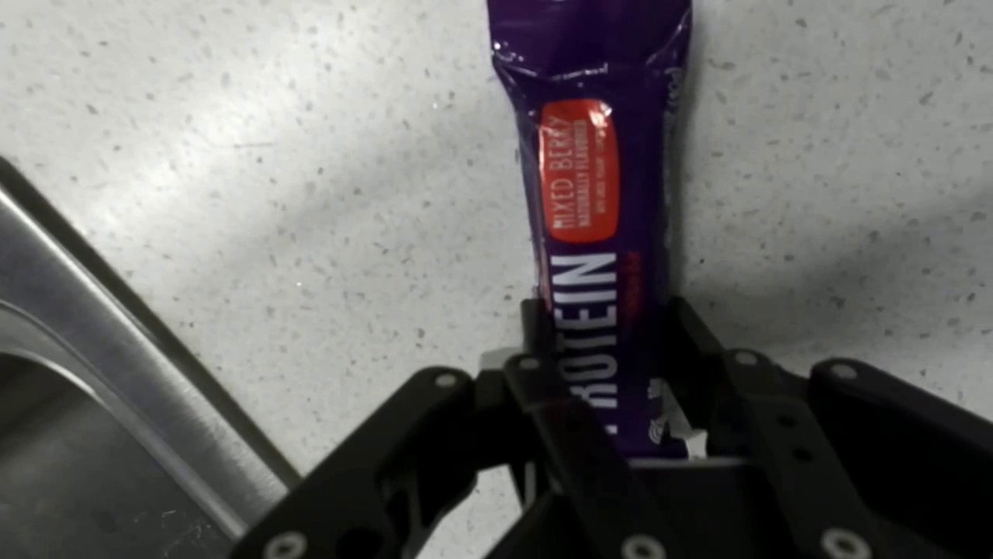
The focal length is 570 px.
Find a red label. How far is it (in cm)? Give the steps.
Position in the image: (577, 150)
Edge pixels: (574, 99), (585, 242)
Size in the image = √((585 - 574)² + (242 - 99)²) = 143 px
Physical size ≈ 3.4 cm
Distance from the camera = focal length × physical size / size in the image = 570 × 3.4 / 143 = 13.6 cm
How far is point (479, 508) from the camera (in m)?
0.204
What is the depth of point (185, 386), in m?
0.197
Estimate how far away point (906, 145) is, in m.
0.147
